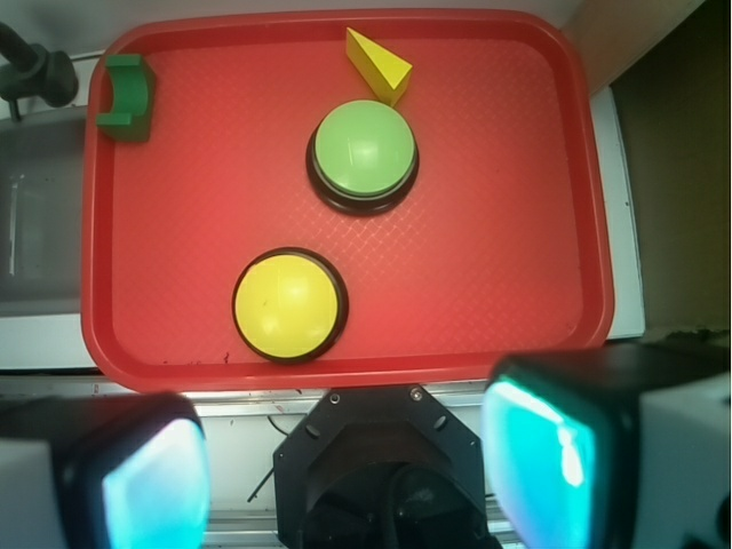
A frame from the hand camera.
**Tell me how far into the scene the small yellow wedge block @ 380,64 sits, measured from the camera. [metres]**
0.286 m

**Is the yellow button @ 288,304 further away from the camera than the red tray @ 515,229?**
no

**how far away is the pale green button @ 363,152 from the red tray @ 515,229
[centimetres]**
13.9 cm

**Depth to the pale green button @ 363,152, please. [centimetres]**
27.9 cm

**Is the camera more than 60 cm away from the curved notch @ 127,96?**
no

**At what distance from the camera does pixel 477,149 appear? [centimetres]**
31.0 cm

